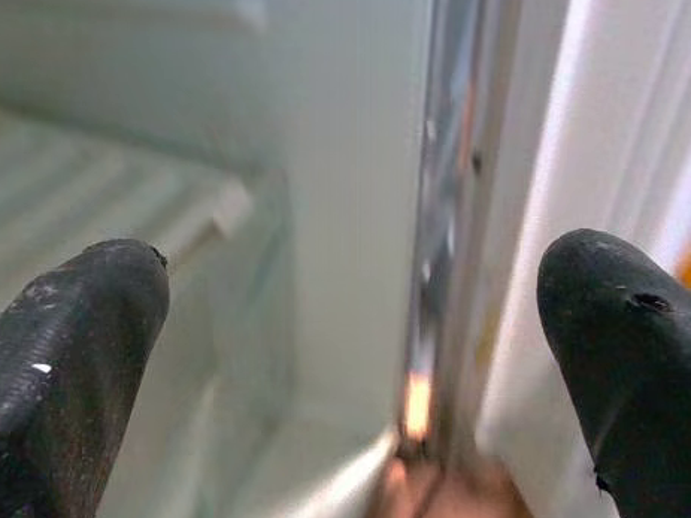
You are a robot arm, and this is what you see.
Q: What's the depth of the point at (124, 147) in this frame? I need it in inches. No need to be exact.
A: approximately 13 inches
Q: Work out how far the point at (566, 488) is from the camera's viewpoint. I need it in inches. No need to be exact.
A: approximately 14 inches
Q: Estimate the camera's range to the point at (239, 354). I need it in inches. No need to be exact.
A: approximately 15 inches
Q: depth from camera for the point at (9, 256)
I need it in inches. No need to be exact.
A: approximately 10 inches
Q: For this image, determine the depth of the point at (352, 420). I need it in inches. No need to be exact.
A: approximately 19 inches
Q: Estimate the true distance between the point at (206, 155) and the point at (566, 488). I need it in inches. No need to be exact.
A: approximately 11 inches
